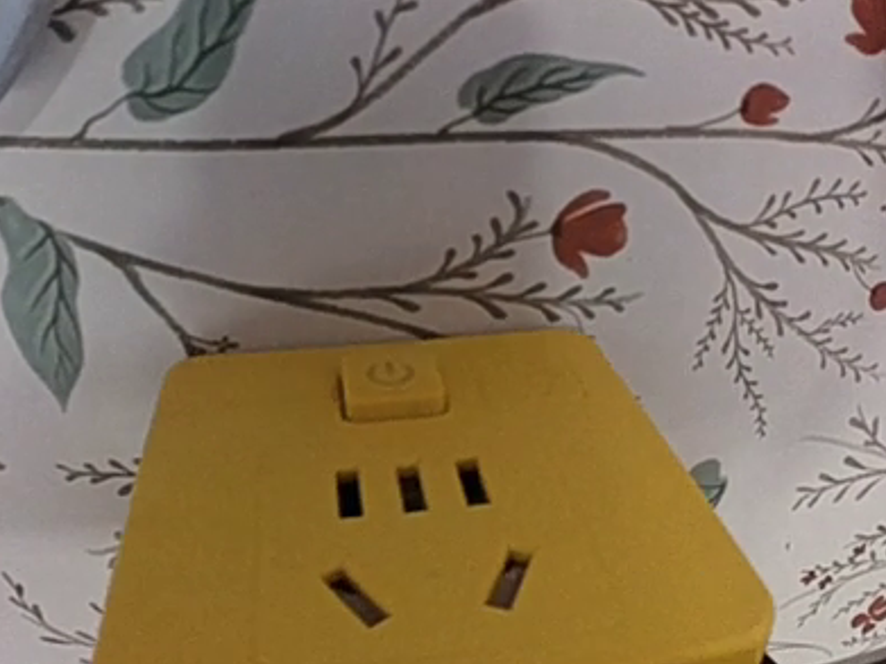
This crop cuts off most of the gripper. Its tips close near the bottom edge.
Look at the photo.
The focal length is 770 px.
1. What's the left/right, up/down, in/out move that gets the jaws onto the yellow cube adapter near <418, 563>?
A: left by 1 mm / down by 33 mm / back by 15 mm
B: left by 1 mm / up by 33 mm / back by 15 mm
B
